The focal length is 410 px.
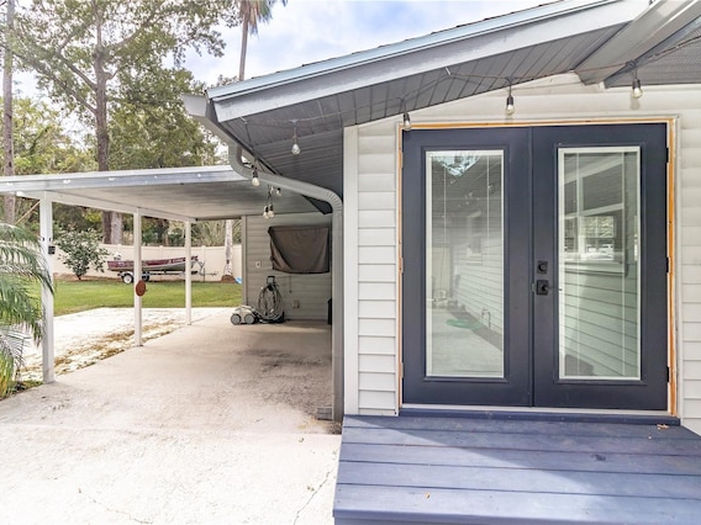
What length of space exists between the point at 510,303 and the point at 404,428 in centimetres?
104

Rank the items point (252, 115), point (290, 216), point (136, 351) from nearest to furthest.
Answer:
point (252, 115)
point (136, 351)
point (290, 216)

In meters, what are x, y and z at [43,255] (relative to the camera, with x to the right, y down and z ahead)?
(-3.29, -0.07, 4.28)

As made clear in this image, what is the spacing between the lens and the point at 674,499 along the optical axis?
1.84m

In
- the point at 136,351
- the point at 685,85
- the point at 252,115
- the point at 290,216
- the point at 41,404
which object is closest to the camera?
the point at 252,115

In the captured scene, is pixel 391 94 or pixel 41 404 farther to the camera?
pixel 41 404

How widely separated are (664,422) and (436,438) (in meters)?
1.46

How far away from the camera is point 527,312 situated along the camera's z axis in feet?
8.62

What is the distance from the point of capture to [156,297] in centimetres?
1282

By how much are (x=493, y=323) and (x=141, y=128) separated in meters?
15.9

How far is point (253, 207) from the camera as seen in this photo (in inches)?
273

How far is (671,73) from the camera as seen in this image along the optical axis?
7.72 ft

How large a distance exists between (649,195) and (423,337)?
167cm

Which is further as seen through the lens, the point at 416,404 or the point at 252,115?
the point at 416,404

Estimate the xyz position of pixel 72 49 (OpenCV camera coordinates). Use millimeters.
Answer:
(-9399, -7185, 13505)

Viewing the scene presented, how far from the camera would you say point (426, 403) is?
2.72m

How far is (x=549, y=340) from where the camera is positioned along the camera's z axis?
2.62m

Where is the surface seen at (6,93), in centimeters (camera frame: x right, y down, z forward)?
(-1079, -532, 1251)

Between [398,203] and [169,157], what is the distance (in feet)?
46.6

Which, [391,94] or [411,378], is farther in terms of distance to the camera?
[411,378]

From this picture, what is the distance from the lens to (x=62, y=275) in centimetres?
1648

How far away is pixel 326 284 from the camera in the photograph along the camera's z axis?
28.7ft

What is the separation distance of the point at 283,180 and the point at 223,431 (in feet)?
6.45
